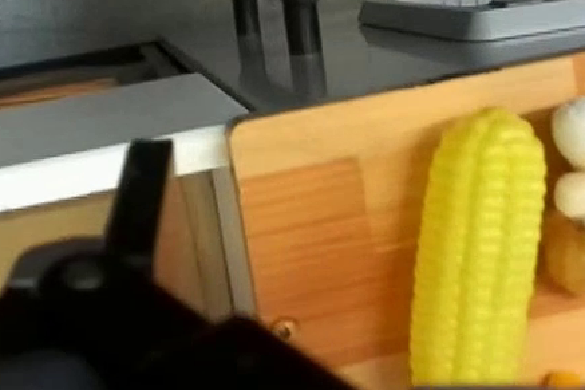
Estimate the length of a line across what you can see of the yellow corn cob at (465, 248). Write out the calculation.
Real size ≈ 3.1 cm
Endpoints: (419, 242), (536, 257)
Size in pixels = √((536 − 419)² + (257 − 242)²) = 118 px
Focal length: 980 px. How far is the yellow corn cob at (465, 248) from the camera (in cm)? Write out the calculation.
Depth = focal length × real size / size in pixels = 980 × 3.1 / 118 = 25.7 cm
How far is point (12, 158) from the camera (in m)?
0.296
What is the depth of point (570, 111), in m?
0.266
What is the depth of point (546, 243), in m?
0.282
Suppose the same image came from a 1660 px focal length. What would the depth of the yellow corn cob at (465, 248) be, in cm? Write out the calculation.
Depth = focal length × real size / size in pixels = 1660 × 3.1 / 118 = 43.6 cm
